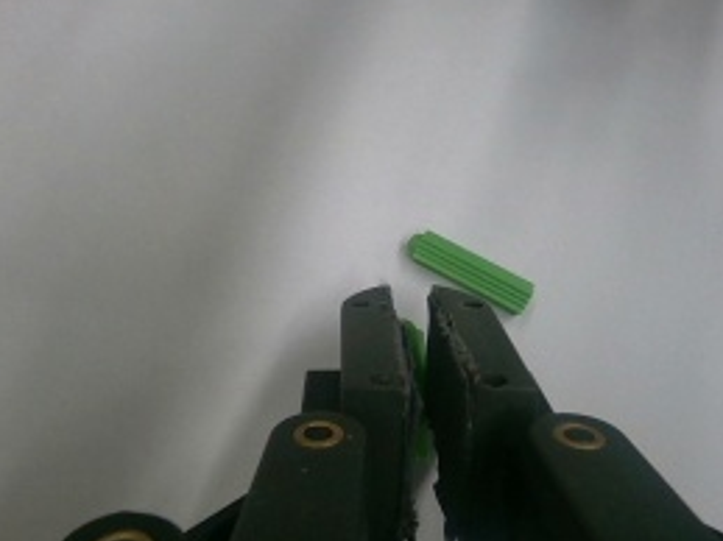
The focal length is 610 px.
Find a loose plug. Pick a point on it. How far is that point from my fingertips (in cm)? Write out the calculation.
Where the fingertips would meet: pixel (409, 341), depth ≈ 11.4 cm
Loose plug: pixel (473, 269), depth ≈ 12.0 cm
Forward = object depth - fingertip depth = 12.0 - 11.4 = 0.6 cm
Right of the fingertips ≈ 1.3 cm
Down from the fingertips ≈ -1.4 cm
Distance = √(forward² + right² + down²) = √(0.6² + 1.3² + (-1.4)²) = 2.0 cm
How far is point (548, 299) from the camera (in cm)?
12.5
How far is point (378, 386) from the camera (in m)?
0.076
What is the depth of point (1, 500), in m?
0.101
